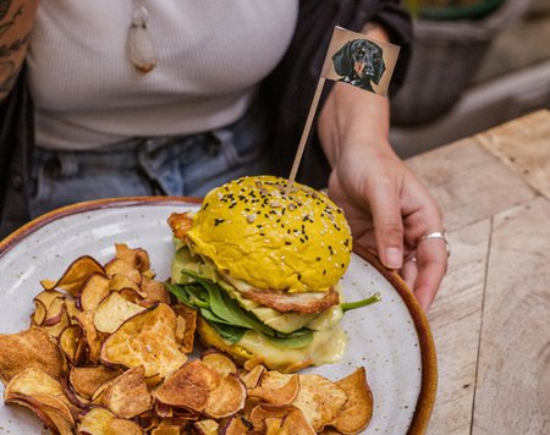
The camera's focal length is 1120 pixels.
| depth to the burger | 67 centimetres |
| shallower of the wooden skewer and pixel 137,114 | the wooden skewer |
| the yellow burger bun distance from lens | 68 centimetres |
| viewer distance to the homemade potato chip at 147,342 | 66 centimetres |
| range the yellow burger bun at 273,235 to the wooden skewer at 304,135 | 7 centimetres |
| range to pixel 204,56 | 83 centimetres |
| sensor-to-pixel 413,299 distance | 73 centimetres |
